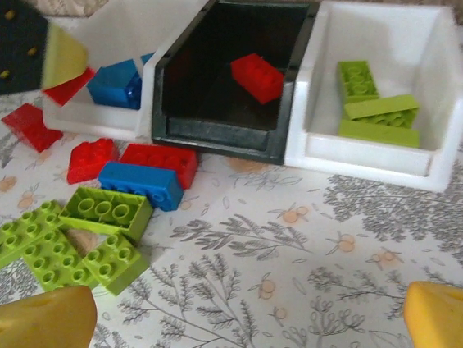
So, the green lego at (115,263) or the red lego at (24,121), which would you say is farther from the gripper's fingertips?
the red lego
Relative to the red lego at (24,121), where is the long blue brick at (156,183) along the camera's left/right, up/down and forward/back axes?
right: 15.2 centimetres; down: 6.1 centimetres; back: 6.5 centimetres
